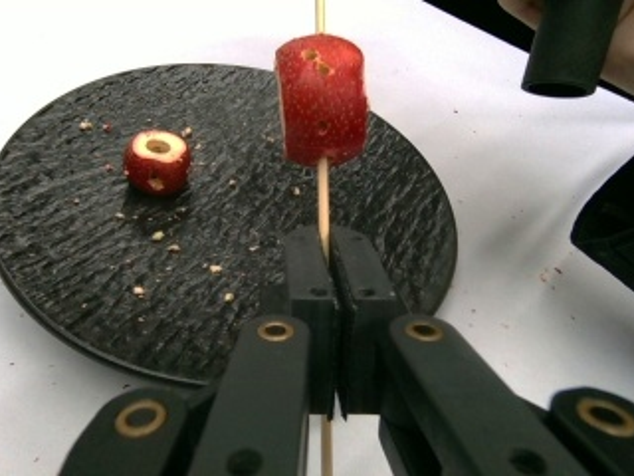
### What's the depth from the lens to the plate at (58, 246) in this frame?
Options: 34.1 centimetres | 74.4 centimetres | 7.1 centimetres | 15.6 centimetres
15.6 centimetres

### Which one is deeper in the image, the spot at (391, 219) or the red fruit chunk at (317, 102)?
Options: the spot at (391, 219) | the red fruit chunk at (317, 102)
the spot at (391, 219)

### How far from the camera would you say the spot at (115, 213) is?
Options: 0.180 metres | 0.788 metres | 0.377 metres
0.180 metres

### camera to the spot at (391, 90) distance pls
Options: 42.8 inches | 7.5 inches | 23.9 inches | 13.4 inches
13.4 inches

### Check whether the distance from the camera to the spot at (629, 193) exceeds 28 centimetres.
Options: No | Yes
No

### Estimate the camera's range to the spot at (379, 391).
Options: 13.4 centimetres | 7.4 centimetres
7.4 centimetres

